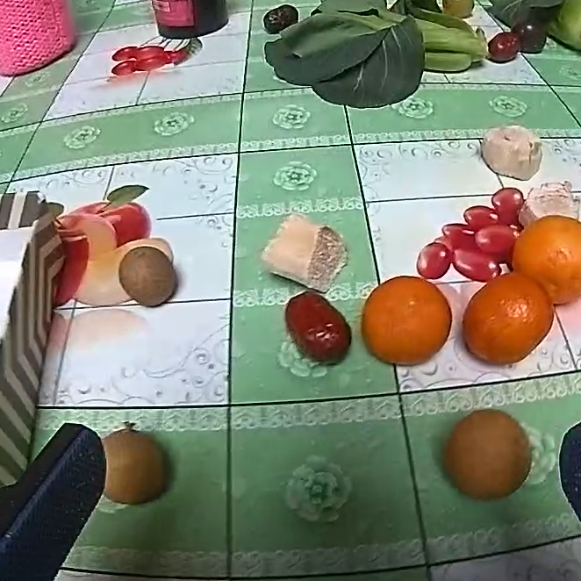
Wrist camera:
Is the red date thinner than 0.8 centimeters across? Answer yes or no. -> No.
Camera directions only: what left/right, up/down and forward/back move takes the striped box seen at (25, 309) to the brown round fruit seen at (488, 454)? -> Right: 16 centimeters, down: 4 centimeters, back: 3 centimeters.
Toward which side of the frame must the brown round fruit seen at (488, 454) be moved to get to the red date? Say left or right. -> Left.
The brown round fruit seen at (488, 454) is the goal: which vertical direction on screen gets the red date there? -> Down.
